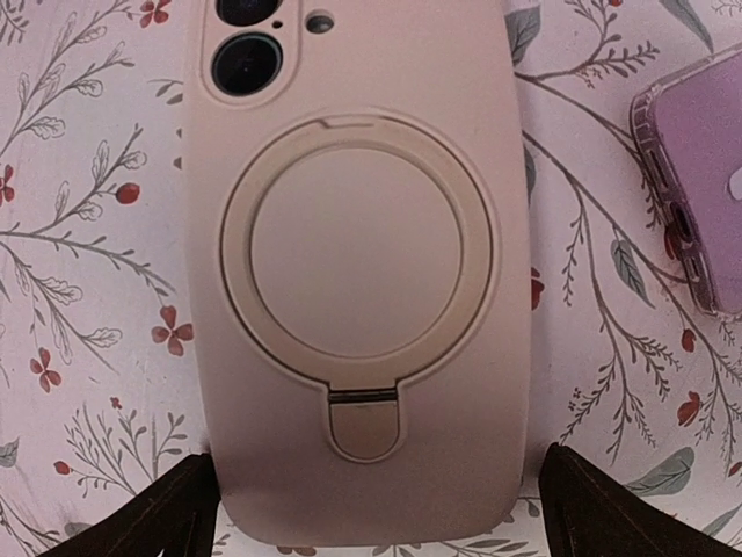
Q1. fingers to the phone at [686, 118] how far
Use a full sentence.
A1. Measured from the fingertips, the phone at [686, 118] is 0.13 m away.

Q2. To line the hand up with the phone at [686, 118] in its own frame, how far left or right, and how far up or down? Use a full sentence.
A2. To line the gripper up with the phone at [686, 118] in its own frame, it should move 0.09 m right and 0.09 m up.

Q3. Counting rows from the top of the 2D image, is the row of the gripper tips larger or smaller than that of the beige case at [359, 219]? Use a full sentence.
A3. The row number is larger for the gripper tips.

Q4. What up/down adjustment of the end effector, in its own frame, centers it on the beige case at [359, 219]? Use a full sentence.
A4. For the arm to point straight at the beige case at [359, 219], its up/down shift in gripper coordinates is 0.06 m up.

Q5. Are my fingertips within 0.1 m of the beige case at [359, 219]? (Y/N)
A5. Y

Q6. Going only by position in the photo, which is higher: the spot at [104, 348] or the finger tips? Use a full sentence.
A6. The spot at [104, 348] is higher in the photo.

